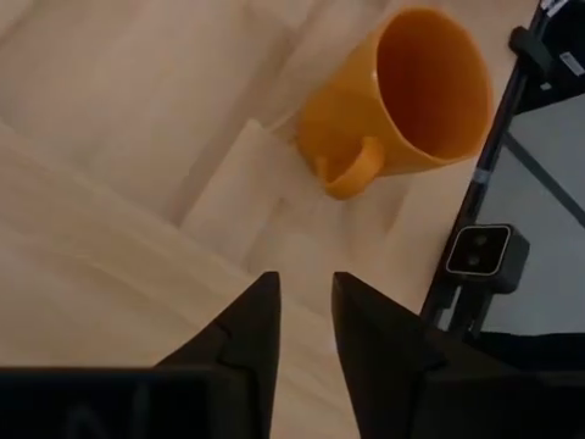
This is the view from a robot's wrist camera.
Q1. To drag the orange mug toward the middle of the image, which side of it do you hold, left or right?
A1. Left.

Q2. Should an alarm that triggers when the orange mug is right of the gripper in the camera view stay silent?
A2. No.

